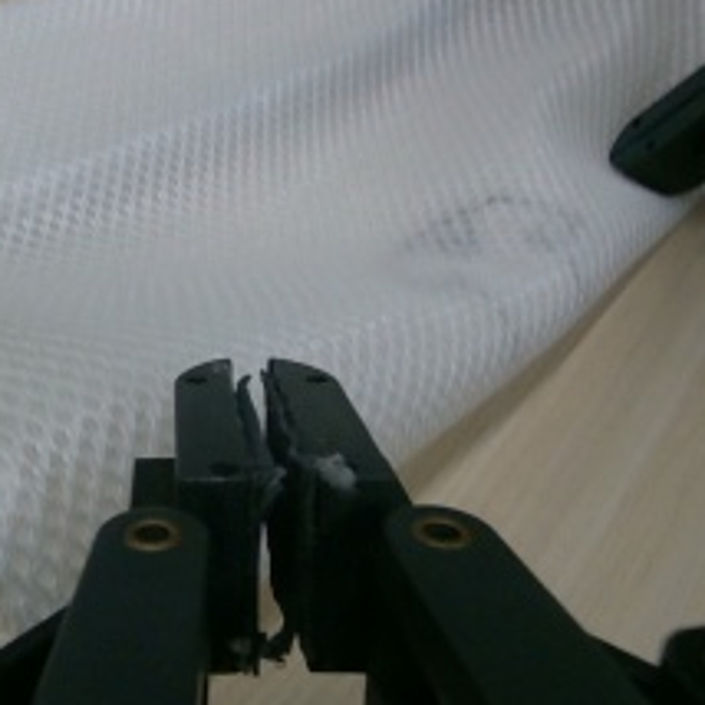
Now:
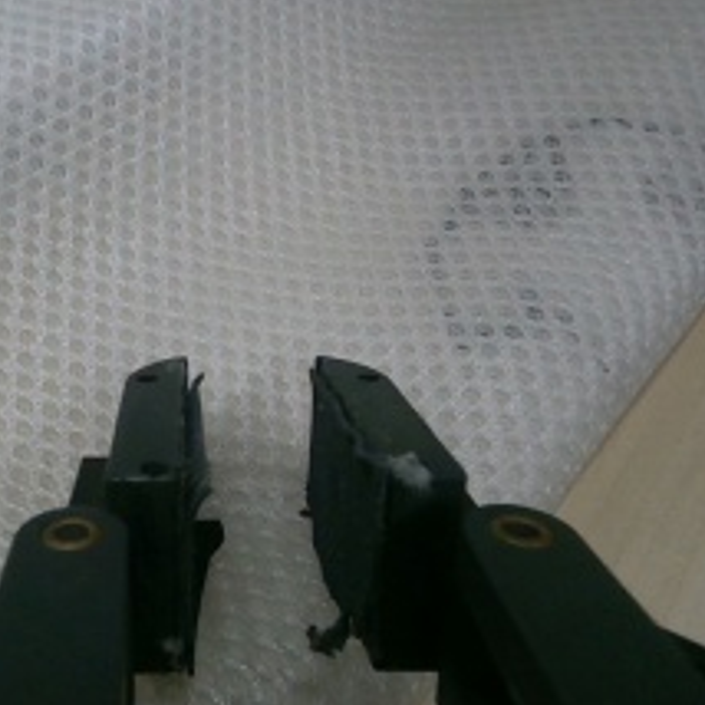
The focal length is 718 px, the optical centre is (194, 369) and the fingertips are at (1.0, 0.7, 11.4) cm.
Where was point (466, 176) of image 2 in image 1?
[410, 231]
